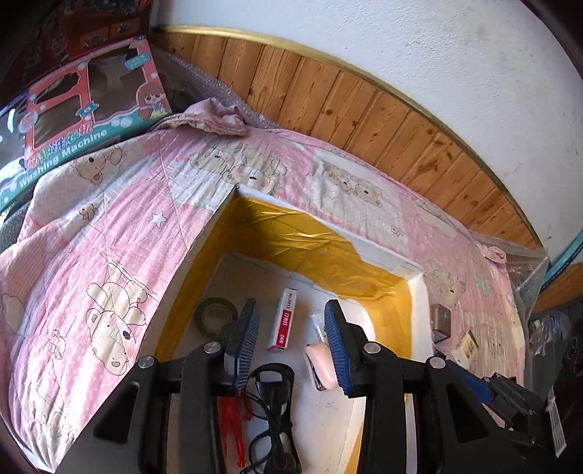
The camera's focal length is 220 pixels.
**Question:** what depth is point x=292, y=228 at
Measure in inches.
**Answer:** I'd say 8.7 inches.

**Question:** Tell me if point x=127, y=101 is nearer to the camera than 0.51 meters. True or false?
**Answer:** True.

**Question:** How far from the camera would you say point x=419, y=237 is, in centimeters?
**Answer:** Point x=419, y=237 sits about 47.0 centimeters away.

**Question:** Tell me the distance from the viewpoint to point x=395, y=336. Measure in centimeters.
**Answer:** About 22.5 centimeters from the camera.

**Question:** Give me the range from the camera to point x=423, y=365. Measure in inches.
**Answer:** About 2.6 inches from the camera.

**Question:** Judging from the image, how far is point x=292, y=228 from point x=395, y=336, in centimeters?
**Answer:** That's roughly 17.1 centimeters.

